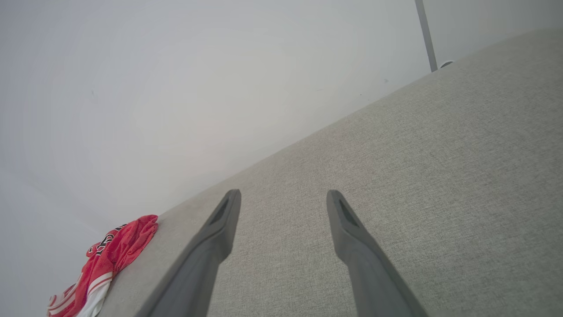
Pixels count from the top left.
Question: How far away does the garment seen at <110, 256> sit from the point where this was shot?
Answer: 0.445 metres.

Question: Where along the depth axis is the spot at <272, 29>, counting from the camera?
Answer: 0.470 metres.

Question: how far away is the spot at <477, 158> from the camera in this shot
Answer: 0.190 metres.

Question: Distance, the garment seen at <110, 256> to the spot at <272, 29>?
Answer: 0.599 metres.

